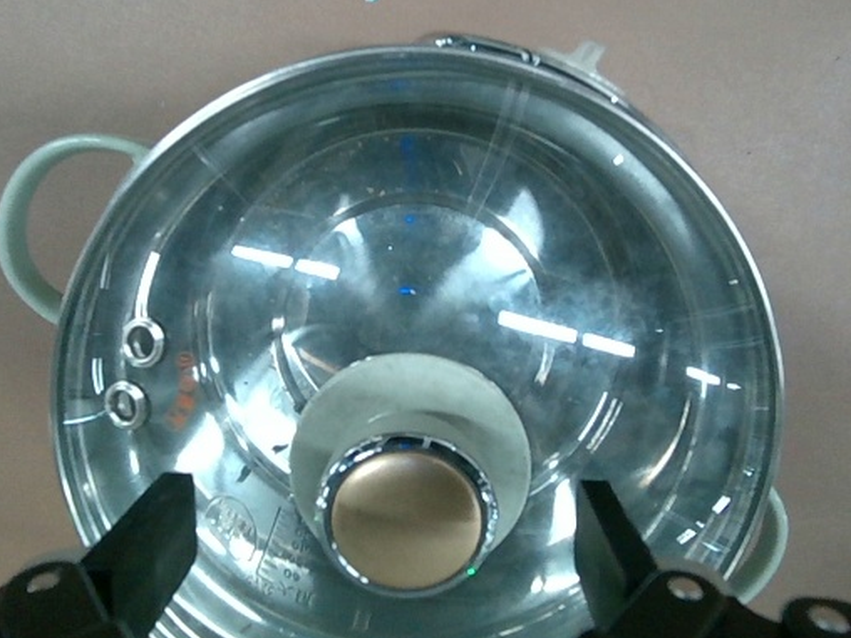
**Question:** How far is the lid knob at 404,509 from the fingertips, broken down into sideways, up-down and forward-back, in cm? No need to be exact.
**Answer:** right: 0 cm, up: 1 cm, back: 1 cm

